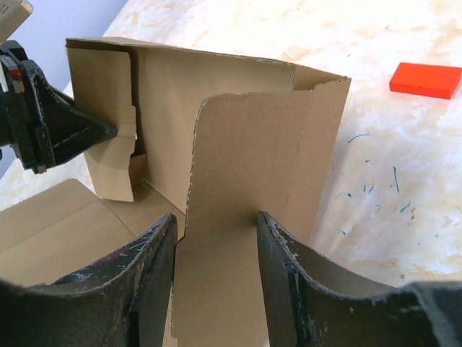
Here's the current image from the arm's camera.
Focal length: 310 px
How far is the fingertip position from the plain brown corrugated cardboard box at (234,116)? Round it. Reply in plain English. Around 5 cm, I'd say.
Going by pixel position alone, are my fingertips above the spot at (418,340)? Yes.
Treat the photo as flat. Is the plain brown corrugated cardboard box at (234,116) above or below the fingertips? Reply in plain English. The plain brown corrugated cardboard box at (234,116) appears above the fingertips in the photo.
